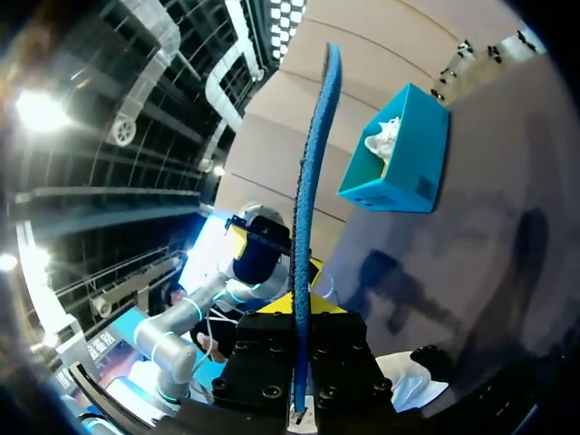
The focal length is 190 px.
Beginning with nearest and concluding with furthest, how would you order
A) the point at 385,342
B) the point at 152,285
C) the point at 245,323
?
the point at 245,323, the point at 385,342, the point at 152,285

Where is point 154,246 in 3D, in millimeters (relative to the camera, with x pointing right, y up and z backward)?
(-4422, -712, -4404)

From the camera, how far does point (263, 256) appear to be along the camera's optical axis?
29.8 cm

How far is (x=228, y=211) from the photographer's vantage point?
2.048 m

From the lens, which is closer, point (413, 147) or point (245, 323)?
point (245, 323)

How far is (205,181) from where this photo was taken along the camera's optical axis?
5696 mm

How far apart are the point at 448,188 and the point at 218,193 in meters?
2.112

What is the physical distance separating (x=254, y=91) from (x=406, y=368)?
262.21 inches

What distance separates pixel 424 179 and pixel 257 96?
6.400 feet

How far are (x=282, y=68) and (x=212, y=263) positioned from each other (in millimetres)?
2341

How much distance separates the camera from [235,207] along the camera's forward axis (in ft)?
6.646

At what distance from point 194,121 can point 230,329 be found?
18.224ft

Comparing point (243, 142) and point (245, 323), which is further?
point (243, 142)

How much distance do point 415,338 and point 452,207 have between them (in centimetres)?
25.1

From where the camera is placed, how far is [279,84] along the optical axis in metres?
1.712

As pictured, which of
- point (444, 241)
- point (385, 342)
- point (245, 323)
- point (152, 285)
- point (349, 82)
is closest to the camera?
point (245, 323)

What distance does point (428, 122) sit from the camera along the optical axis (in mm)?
329

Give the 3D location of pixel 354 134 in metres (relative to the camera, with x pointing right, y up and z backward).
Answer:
(0.533, 0.907, -1.758)

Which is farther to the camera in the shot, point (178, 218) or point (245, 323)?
point (178, 218)

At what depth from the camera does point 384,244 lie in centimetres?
49.8

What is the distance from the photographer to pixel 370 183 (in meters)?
0.396

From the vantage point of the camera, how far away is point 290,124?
1676mm

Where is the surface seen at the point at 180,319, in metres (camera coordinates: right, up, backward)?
(-0.347, -0.274, -0.410)
